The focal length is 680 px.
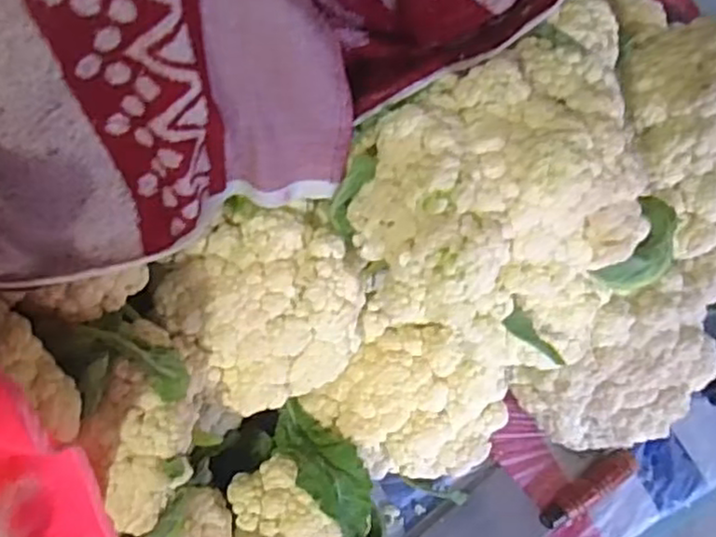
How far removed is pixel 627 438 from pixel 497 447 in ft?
0.40

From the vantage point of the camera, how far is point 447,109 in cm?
51.3

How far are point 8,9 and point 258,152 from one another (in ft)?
0.64

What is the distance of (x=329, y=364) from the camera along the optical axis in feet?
1.93

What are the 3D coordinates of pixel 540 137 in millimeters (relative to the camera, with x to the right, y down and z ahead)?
(119, -88, 493)

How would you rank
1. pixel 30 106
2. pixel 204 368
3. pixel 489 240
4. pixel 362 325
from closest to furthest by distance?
1. pixel 30 106
2. pixel 489 240
3. pixel 204 368
4. pixel 362 325

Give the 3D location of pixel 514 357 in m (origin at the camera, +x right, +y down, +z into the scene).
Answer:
(0.131, 0.079, 0.616)

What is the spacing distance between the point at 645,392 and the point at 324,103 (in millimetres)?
413

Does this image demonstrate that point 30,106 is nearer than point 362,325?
Yes

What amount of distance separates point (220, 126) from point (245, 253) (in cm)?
13.2

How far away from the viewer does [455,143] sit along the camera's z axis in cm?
50.0

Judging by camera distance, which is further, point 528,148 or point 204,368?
point 204,368

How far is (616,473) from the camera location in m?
0.70

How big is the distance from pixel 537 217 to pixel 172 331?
0.962ft

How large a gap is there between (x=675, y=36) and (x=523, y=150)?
294 mm

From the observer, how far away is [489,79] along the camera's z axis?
1.644 ft

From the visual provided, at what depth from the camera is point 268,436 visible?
668 millimetres

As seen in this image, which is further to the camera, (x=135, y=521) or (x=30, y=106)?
(x=135, y=521)

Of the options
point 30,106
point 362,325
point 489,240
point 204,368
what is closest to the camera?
point 30,106

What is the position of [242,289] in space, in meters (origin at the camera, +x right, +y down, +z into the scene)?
(-0.095, 0.018, 0.540)

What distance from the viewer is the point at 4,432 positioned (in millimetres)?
332

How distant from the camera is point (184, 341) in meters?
0.55

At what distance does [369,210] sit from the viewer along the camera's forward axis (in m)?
0.53
